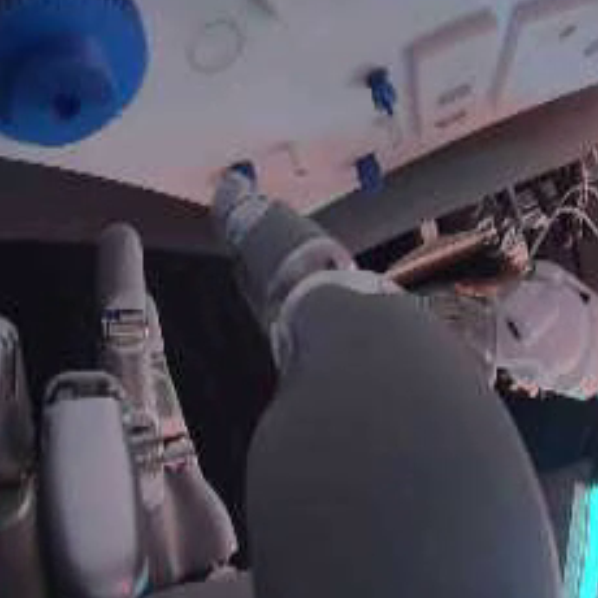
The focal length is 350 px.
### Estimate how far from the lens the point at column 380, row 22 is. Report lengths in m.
around 0.150 metres

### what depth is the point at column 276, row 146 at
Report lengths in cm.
around 22.8 centimetres

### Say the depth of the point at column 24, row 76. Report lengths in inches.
around 2.9 inches

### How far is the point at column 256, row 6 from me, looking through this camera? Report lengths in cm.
around 12.0 centimetres

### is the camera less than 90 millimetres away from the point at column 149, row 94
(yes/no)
no

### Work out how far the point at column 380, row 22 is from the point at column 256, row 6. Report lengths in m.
around 0.063 metres

